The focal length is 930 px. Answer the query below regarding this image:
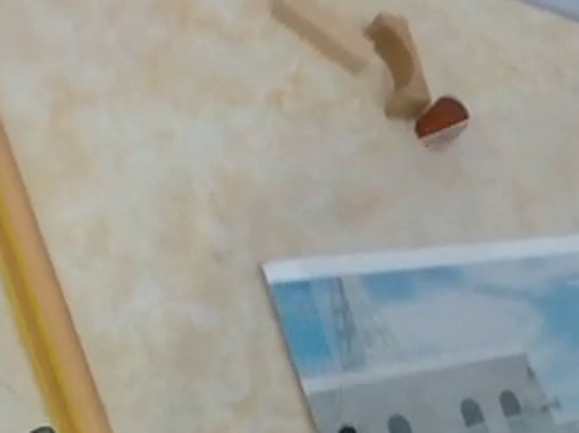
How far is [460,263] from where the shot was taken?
64.2 cm

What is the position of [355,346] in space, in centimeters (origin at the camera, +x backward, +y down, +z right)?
(-56.1, 8.0, 4.1)

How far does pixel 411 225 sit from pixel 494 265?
0.072 metres

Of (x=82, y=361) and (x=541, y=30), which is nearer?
(x=82, y=361)

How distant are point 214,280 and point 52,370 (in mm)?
113

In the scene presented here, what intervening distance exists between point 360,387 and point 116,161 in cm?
19.6

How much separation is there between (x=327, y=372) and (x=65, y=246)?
0.166 metres

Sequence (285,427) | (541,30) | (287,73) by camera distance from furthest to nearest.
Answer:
(541,30), (287,73), (285,427)

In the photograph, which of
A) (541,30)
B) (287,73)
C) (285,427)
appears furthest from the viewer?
(541,30)

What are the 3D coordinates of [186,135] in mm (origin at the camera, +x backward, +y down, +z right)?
(-588, -49, -63)

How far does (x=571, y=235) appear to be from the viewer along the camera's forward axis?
720 millimetres

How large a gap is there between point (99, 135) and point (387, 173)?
20.5cm

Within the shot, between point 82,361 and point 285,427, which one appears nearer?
point 82,361

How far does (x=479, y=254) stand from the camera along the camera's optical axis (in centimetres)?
65.7

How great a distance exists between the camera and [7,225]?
0.495 metres

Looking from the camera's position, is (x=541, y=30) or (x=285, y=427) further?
(x=541, y=30)

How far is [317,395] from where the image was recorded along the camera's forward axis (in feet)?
1.738

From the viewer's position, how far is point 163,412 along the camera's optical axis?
484 mm

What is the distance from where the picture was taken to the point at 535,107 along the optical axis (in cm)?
77.8

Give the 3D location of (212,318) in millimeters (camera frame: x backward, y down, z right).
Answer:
(-529, 60, -43)

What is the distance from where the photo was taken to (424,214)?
0.652 meters

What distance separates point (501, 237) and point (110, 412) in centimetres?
33.4

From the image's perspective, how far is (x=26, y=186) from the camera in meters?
0.518
